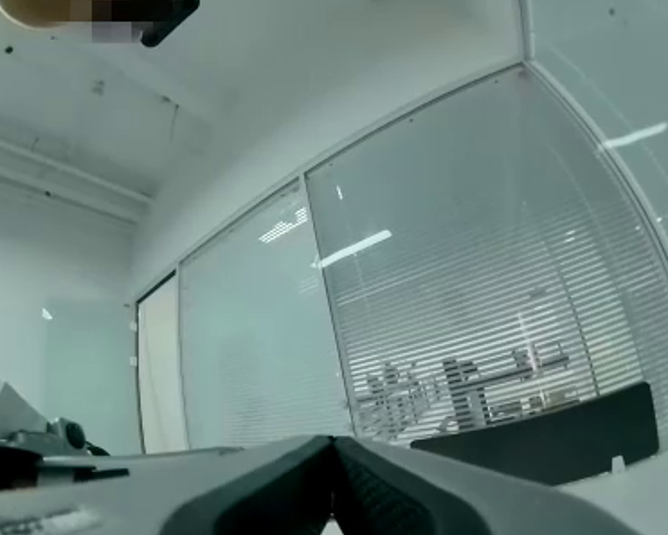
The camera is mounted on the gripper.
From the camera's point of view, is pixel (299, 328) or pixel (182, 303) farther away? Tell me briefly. Of pixel (182, 303) and pixel (299, 328), the one with the larger depth is pixel (182, 303).
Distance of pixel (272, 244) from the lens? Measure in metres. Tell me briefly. Along the camera's viewing axis, pixel (272, 244) is 1.49 meters out.
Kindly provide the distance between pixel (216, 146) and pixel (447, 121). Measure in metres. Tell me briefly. As the crow flies, pixel (216, 146) to pixel (447, 121) is 1.86 meters.
